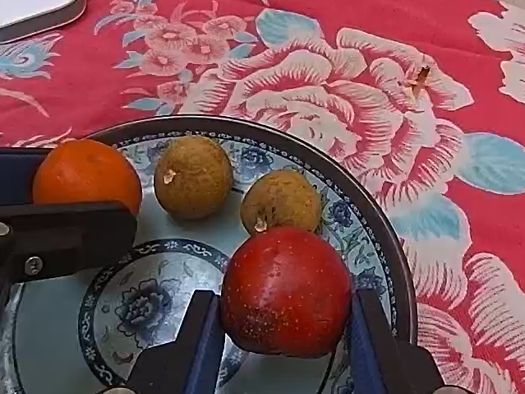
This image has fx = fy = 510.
more distant of the orange @ [83, 169] / the red fruit @ [284, 284]: The orange
the brown fruit @ [193, 173] width across: 2.5 cm
the red fruit @ [284, 284] span across: 2.9 cm
